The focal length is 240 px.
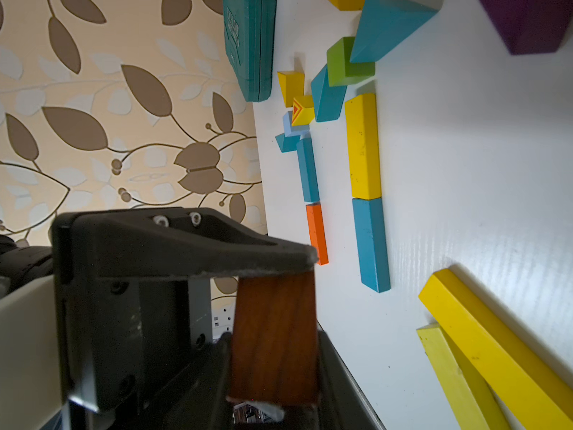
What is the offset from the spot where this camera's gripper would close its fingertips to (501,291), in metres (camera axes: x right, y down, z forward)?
(0.130, -0.008, 0.053)

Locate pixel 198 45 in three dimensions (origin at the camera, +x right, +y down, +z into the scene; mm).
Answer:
(-236, -419, 617)

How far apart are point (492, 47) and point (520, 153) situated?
2.02 inches

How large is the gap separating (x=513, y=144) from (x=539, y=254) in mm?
53

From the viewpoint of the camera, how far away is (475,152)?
0.145m

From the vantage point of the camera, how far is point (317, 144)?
317 mm

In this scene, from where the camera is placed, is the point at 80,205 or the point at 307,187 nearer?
the point at 307,187

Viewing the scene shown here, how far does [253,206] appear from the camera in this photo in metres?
0.771

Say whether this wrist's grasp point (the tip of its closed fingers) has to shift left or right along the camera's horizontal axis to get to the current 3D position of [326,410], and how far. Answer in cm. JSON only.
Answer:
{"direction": "right", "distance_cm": 1.8}

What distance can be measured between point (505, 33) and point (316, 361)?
0.142m

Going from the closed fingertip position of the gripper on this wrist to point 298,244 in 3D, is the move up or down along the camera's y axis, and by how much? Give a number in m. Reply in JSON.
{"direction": "up", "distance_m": 0.038}

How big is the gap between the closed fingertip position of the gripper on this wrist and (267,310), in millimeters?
17

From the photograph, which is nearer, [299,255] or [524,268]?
[299,255]

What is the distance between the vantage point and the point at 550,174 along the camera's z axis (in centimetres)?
11.8

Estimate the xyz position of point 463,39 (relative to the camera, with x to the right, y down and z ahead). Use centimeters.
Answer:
(9.6, -8.9, 13.8)

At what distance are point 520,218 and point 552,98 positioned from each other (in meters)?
0.053

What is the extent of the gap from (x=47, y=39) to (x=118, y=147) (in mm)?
245

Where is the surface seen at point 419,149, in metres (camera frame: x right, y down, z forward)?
(0.094, -0.044, 0.178)

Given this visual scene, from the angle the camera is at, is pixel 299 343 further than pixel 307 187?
No

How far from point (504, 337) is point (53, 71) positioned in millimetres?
840

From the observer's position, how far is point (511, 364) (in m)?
0.142

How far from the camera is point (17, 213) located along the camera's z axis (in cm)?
54.1

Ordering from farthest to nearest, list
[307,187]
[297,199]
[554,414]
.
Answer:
[297,199] > [307,187] > [554,414]

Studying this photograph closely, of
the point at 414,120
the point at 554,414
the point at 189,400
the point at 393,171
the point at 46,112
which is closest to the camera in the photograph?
the point at 189,400

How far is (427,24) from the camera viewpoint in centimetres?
15.5

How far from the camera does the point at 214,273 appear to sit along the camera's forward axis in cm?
8.6

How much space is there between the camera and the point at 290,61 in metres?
0.356
